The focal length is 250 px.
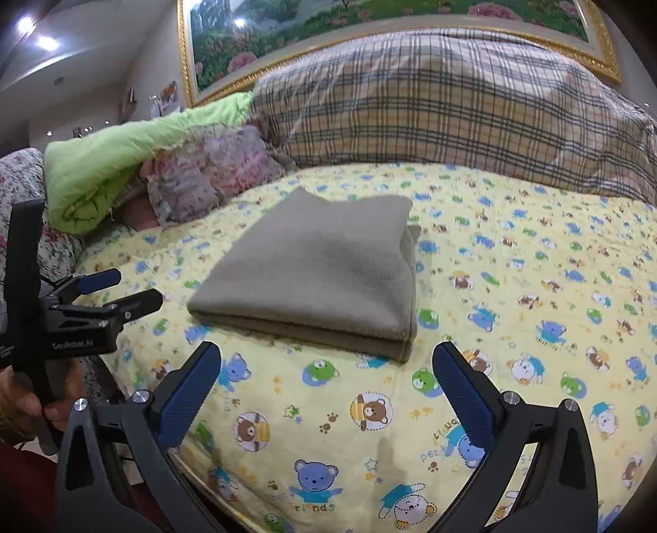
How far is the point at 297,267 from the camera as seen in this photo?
0.235m

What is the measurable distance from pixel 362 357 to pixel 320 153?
62.4cm

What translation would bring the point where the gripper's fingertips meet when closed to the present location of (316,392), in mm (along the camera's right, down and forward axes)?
(-8, 51, 42)

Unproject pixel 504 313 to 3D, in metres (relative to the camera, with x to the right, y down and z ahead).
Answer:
(0.182, 0.042, 0.211)

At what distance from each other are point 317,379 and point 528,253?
1.060 ft

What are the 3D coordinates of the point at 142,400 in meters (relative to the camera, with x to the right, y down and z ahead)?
(-0.062, 0.043, 0.060)

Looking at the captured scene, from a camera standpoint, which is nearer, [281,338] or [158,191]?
[281,338]

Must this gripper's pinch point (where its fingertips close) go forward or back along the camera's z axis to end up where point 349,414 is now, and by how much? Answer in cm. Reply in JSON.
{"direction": "forward", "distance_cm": 2.4}

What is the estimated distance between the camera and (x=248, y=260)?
25.5cm

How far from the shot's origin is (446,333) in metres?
0.207

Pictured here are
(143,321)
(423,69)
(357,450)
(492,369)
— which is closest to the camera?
(357,450)

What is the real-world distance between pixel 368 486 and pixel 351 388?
0.247 feet

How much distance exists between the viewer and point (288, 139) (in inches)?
26.69

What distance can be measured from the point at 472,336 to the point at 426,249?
0.150m

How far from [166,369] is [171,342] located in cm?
3.4

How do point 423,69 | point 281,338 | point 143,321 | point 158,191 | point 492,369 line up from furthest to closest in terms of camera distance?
point 158,191 > point 423,69 > point 143,321 > point 281,338 > point 492,369

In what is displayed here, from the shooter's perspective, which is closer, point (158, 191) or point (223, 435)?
point (223, 435)

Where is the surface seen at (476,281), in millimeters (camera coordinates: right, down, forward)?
(175, 9, 259)

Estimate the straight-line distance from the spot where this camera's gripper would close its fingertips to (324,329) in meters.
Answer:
0.078

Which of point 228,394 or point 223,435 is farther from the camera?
point 228,394

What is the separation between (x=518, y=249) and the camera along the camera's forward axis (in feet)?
0.953

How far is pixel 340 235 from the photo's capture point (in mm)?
248

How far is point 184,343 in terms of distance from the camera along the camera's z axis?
0.227m

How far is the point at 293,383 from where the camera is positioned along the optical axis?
18.0 centimetres

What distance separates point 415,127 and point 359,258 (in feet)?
1.552

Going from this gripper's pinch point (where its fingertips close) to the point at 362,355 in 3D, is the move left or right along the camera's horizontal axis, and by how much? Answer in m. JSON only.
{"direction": "right", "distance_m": 0.028}

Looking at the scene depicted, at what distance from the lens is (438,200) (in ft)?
1.371
